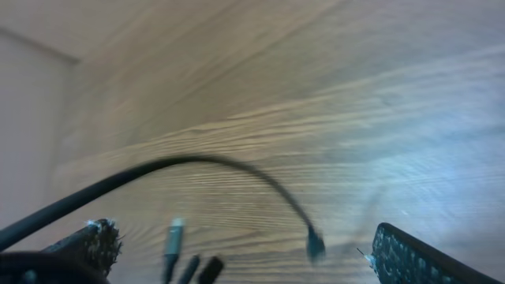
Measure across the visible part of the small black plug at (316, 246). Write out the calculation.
Real size ≈ 2.9 cm
Opposite edges: (316, 233), (316, 261)
Size in pixels = 261 − 233 = 28 px
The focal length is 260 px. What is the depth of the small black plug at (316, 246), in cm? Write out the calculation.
Distance = focal length × real size ÷ size in pixels = 260 × 2.9 ÷ 28 = 26.9 cm
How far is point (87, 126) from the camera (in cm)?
73.5
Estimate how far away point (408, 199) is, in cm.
23.2
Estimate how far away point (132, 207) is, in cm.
50.1
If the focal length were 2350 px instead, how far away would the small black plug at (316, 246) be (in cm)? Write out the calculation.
Distance = focal length × real size ÷ size in pixels = 2350 × 2.9 ÷ 28 = 243.4 cm
